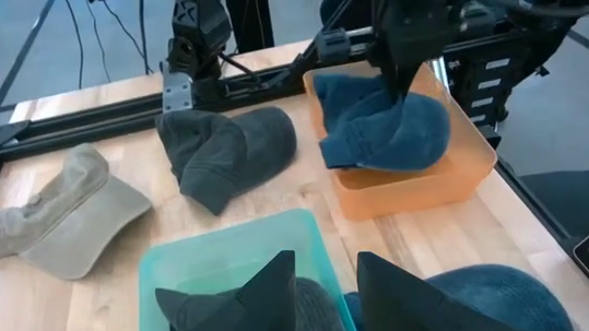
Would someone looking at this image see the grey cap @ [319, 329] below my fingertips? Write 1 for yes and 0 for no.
1.
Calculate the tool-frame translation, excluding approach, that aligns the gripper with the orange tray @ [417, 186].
Move the gripper 13.9 centimetres right and 7.0 centimetres down.
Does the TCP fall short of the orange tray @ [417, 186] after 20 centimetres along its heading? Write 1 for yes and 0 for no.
1
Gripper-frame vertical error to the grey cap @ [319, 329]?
The up/down offset of the grey cap @ [319, 329] from the tool axis, in the gripper's own frame, is 16.6 centimetres down.
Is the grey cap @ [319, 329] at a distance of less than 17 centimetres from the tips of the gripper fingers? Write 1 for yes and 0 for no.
0
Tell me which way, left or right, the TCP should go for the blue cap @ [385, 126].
Confirmed: right.
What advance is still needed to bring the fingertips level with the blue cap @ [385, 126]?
About 30.3 centimetres.
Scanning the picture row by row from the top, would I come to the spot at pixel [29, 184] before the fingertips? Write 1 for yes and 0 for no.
1.
